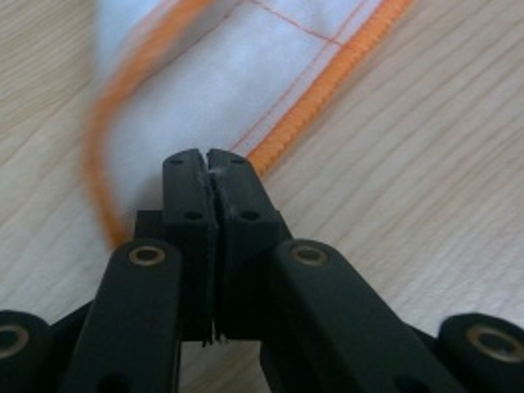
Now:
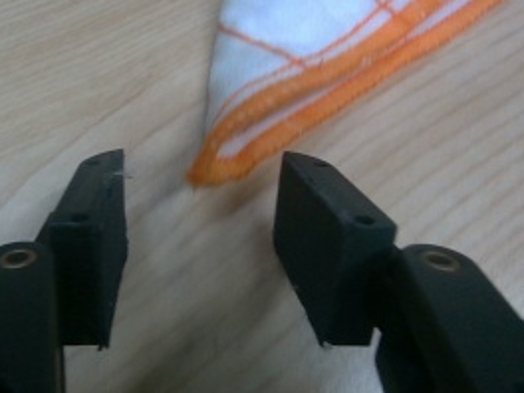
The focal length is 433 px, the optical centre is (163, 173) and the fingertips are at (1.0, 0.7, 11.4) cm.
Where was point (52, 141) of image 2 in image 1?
[12, 138]
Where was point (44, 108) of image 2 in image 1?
[3, 109]
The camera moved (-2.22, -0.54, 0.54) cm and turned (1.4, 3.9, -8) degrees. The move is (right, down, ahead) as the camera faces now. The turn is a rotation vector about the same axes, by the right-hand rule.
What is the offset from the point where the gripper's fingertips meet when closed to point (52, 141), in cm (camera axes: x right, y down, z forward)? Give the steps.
Match in image 1: (12, 138)
Lens distortion: small
Without the rotation = (12, 138) rotated by (-1.4, -3.9, 8) degrees = (-16, 125)
Parallax in x = -16 - 52 = -68 px
Pixels from centre = -16 - 163 = -179 px
Depth = (focal length * move right - pixels from centre * move ahead) / parallax = (433 * (-2.22) - (-179) * 0.54) / (-68) = (-961.26 - (-96.66)) / (-68) = -864.6 / (-68) = 12.7 cm
Right of the camera = (x - centre x) * depth / focal length = (52 - 163) * 12.7 / 433 = -3.3 cm
Down from the camera = (y - centre y) * depth / focal length = (141 - 173) * 12.7 / 433 = -0.9 cm
Offset = (right, down, depth) - fingertips = (-3.3, -0.9, 12.7) - (1.0, 0.7, 11.4) = (-4.3, -1.6, 1.3) cm
Between the fingers? no
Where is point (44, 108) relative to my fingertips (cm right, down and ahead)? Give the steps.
Match in image 1: (3, 109)
Lens distortion: small
Without the rotation = (3, 109) rotated by (-1.4, -3.9, 8) degrees = (-20, 94)
Parallax in x = -20 - 44 = -64 px
Pixels from centre = -20 - 163 = -183 px
Depth = (focal length * move right - pixels from centre * move ahead) / parallax = (433 * (-2.22) - (-183) * 0.54) / (-64) = (-961.26 - (-98.82)) / (-64) = -862.44 / (-64) = 13.5 cm
Right of the camera = (x - centre x) * depth / focal length = (44 - 163) * 13.5 / 433 = -3.7 cm
Down from the camera = (y - centre y) * depth / focal length = (108 - 173) * 13.5 / 433 = -2.0 cm
Offset = (right, down, depth) - fingertips = (-3.7, -2.0, 13.5) - (1.0, 0.7, 11.4) = (-4.7, -2.7, 2.1) cm
Between the fingers? no
